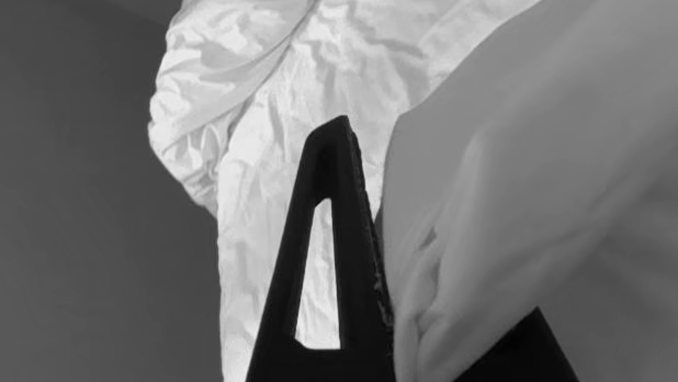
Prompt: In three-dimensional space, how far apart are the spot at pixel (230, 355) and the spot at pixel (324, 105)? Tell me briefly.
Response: 0.42m or so.

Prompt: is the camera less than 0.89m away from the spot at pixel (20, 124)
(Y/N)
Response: N.

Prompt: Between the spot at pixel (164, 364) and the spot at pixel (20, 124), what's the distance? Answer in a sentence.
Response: It comes to 0.84m.

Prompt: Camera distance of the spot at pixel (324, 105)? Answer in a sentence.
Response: The depth is 1.10m.

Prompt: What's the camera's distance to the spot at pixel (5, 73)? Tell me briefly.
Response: Approximately 2.15m.

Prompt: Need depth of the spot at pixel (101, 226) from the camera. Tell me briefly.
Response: Estimated at 2.09m.

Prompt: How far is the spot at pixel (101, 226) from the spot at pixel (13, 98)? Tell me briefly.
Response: About 0.49m apart.

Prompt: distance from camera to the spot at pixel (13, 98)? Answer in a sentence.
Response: I'd say 2.13m.

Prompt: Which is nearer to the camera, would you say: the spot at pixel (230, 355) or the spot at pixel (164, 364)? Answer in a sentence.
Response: The spot at pixel (230, 355) is the nearer one.

